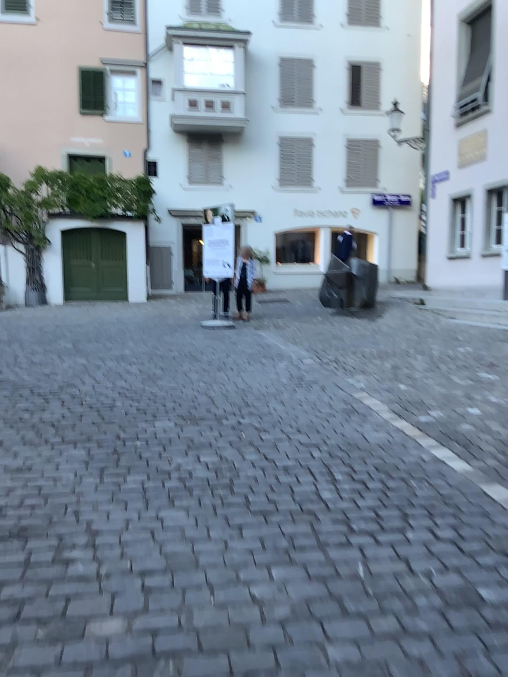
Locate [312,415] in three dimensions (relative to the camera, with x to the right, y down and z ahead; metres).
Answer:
(0.49, 0.70, 4.66)

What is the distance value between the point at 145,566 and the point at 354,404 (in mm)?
2949

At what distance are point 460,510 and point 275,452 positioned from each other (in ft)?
4.12

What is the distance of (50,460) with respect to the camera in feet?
11.8

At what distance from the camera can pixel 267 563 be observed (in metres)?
2.43

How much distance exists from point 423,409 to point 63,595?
345 cm

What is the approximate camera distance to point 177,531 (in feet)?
8.81

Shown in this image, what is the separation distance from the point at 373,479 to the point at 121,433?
1.85 meters

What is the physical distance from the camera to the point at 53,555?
96.8 inches

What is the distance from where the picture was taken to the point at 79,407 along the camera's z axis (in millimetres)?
4797

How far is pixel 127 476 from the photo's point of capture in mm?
3342

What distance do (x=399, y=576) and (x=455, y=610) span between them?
0.87ft

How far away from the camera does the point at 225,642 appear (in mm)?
1923

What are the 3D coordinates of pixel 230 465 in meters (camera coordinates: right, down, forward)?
(-0.14, 0.85, 3.54)

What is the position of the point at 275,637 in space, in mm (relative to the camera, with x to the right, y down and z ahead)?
(78, 1070, 1958)

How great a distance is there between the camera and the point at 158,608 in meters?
2.10

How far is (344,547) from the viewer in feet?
8.46
